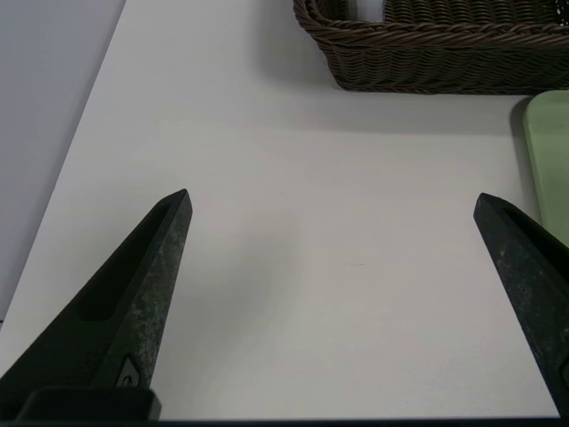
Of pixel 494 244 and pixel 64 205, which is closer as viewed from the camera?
pixel 494 244

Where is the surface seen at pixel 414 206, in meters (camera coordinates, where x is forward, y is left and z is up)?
(0.320, -0.111, 0.006)

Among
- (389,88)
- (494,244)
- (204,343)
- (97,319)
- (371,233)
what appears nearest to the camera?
(97,319)

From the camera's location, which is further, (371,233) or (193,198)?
(193,198)

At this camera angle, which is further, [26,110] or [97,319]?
[26,110]

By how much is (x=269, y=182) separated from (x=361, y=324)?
0.144 metres

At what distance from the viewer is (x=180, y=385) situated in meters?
0.279

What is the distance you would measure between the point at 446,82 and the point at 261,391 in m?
0.307

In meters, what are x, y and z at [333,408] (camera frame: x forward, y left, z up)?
(0.262, -0.034, -0.136)

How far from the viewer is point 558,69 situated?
0.309 metres

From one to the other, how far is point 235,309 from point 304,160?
0.146 meters

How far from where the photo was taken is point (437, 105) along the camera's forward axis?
36.4 cm

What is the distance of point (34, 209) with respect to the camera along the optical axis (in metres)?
0.355

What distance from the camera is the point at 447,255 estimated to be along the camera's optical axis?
29.9cm

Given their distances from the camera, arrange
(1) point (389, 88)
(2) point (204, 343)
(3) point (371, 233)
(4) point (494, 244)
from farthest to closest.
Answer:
(1) point (389, 88)
(3) point (371, 233)
(2) point (204, 343)
(4) point (494, 244)

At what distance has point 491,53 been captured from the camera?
0.289 meters

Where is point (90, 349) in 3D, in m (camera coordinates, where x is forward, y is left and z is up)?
(0.069, 0.034, -0.024)

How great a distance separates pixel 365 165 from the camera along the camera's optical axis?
34.2cm

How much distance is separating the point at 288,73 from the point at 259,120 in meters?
0.065

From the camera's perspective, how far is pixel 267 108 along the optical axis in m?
0.382

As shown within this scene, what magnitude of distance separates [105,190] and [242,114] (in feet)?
0.479

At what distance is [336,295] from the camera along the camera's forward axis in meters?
0.295

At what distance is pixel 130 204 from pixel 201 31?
22.4 centimetres
